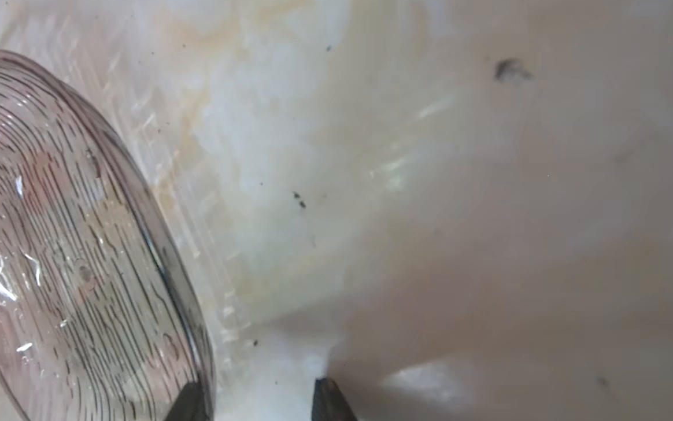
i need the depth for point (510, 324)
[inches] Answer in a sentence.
In this image, the depth of point (510, 324) is roughly 3 in.

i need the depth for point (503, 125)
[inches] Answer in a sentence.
In this image, the depth of point (503, 125) is roughly 3 in.

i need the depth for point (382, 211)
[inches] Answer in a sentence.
In this image, the depth of point (382, 211) is roughly 3 in.

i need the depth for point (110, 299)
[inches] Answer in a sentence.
In this image, the depth of point (110, 299) is roughly 5 in.

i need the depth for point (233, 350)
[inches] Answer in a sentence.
In this image, the depth of point (233, 350) is roughly 4 in.

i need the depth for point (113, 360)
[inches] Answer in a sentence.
In this image, the depth of point (113, 360) is roughly 6 in.

